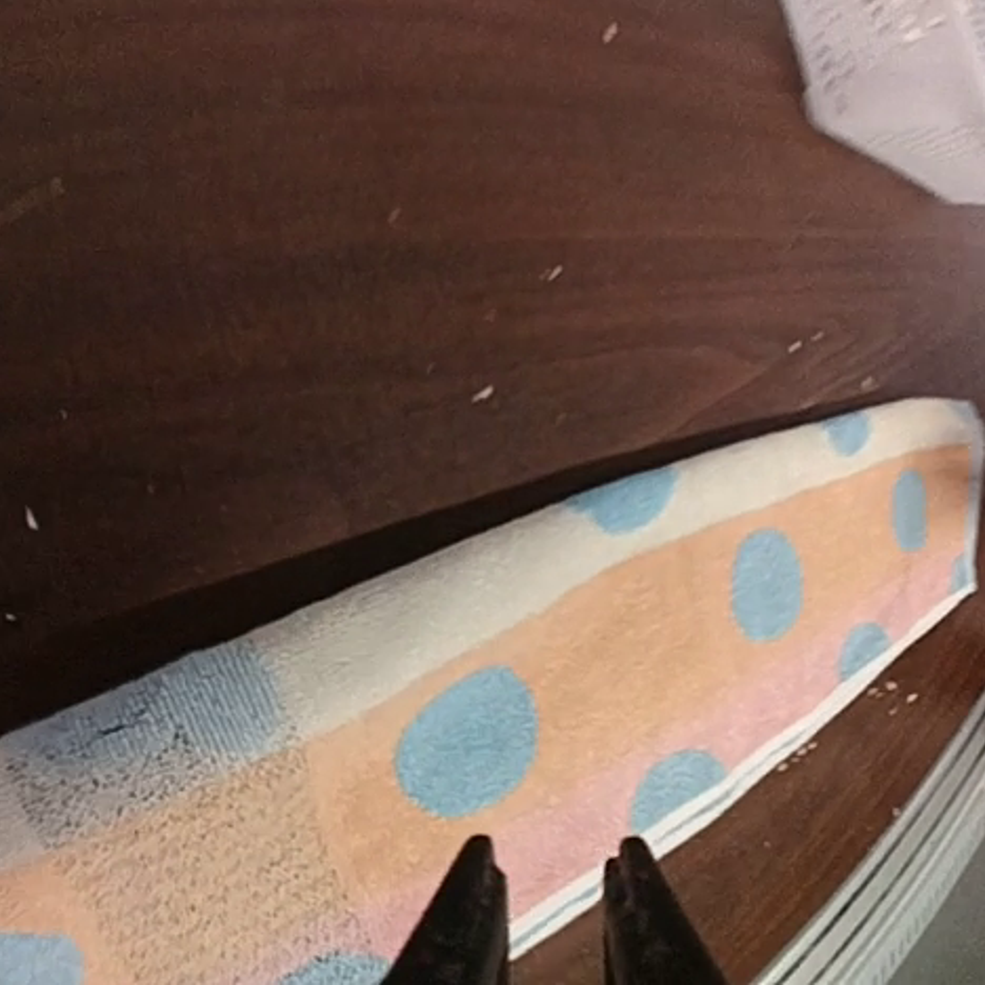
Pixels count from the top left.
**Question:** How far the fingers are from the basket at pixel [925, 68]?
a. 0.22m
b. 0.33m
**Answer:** b

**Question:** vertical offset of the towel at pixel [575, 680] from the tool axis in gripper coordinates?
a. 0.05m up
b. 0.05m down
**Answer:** b

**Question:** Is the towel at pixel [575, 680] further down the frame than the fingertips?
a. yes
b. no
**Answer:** b

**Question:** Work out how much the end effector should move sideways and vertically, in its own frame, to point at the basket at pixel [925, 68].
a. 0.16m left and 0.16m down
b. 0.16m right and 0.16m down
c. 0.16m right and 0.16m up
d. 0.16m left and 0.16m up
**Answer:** c

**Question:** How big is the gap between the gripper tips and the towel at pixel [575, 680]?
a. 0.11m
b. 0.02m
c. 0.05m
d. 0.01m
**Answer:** a

